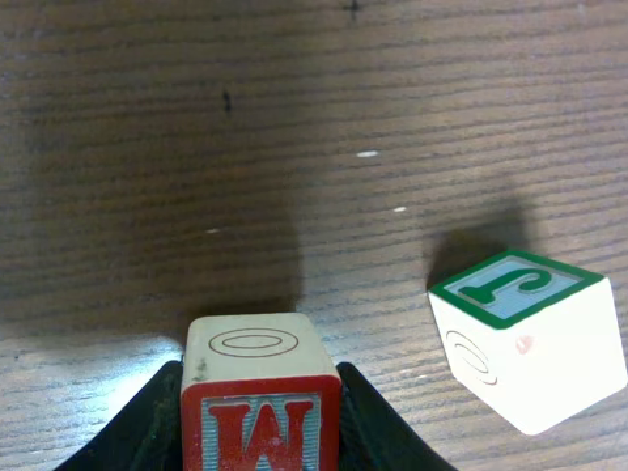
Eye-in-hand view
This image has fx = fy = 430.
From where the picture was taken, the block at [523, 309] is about 96 mm away.
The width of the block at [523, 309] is 44 mm.
